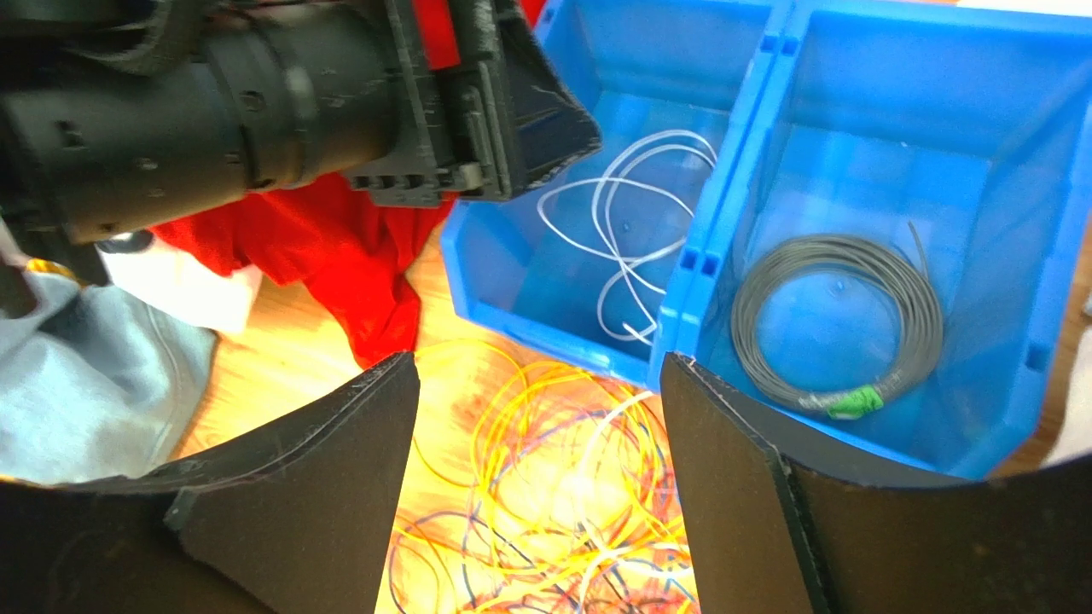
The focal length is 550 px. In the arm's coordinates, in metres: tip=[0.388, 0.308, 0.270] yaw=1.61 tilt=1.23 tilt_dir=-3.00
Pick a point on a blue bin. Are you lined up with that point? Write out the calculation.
Blue bin: pixel (919, 129)
Spot straight below the gripper: (646, 445)
Offset right in the image ~ 0.195 m
Offset up in the image ~ 0.192 m
Image right, in the arm's axes = (cos(yaw), sin(yaw)) = (cos(1.61), sin(1.61)) = (-0.039, 0.999)
Image up, in the arm's axes = (-sin(yaw), cos(yaw)) = (-0.999, -0.039)
Move = offset right * image right + offset up * image up = 0.195 * (-0.039, 0.999) + 0.192 * (-0.999, -0.039) = (-0.199, 0.187) m
Goal = tip + move = (0.388, 0.308) + (-0.199, 0.187) = (0.189, 0.495) m
Length of the move = sqrt((-0.199)**2 + 0.187**2) = 0.273 m
Lined up (within 0.02 m)? 0.273 >= 0.02, so no
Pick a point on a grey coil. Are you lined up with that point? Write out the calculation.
Grey coil: pixel (847, 254)
Spot straight below the gripper: (646, 445)
Offset right in the image ~ 0.142 m
Offset up in the image ~ 0.116 m
Image right, in the arm's axes = (cos(yaw), sin(yaw)) = (cos(1.61), sin(1.61)) = (-0.039, 0.999)
Image up, in the arm's axes = (-sin(yaw), cos(yaw)) = (-0.999, -0.039)
Move = offset right * image right + offset up * image up = 0.142 * (-0.039, 0.999) + 0.116 * (-0.999, -0.039) = (-0.121, 0.137) m
Goal = tip + move = (0.388, 0.308) + (-0.121, 0.137) = (0.267, 0.445) m
Length of the move = sqrt((-0.121)**2 + 0.137**2) = 0.183 m
Lined up (within 0.02 m)? 0.183 >= 0.02, so no
